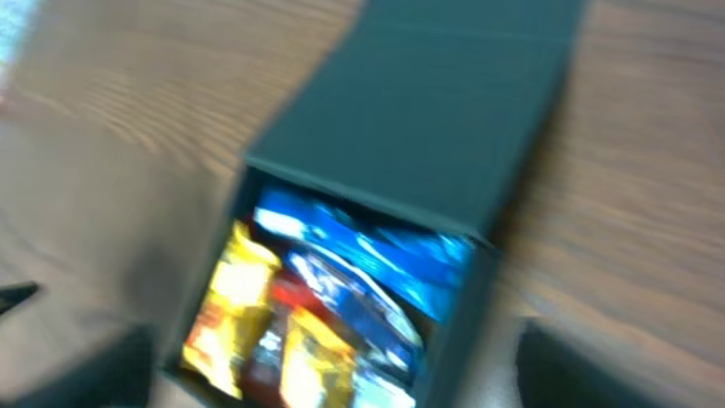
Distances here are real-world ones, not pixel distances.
distance from the spot at pixel x=122, y=12 to the spot at pixel x=119, y=400 is roughly 72 cm
The spot at pixel x=122, y=12 appears at a camera distance of 65 cm.
Measured from the camera, the spot at pixel x=599, y=182 is 32 cm away.
